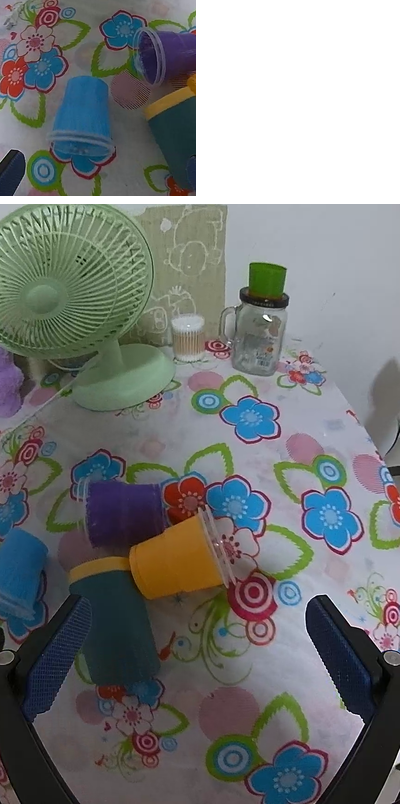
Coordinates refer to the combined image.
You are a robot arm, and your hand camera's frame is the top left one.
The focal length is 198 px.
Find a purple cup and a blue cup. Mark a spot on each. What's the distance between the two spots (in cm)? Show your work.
Purple cup: at (170, 56), depth ≈ 21.4 cm
Blue cup: at (82, 115), depth ≈ 20.4 cm
Gap in the image plane ≈ 11.8 cm
Depth gap = 21.4 - 20.4 = 1.0 cm
Distance = sqrt(gap in the image plane^2 + depth gap^2) = sqrt(11.8^2 + 1.0^2) = 11.8 cm
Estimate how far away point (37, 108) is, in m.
0.275
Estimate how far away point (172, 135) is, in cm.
20.3
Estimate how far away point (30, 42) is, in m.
0.312
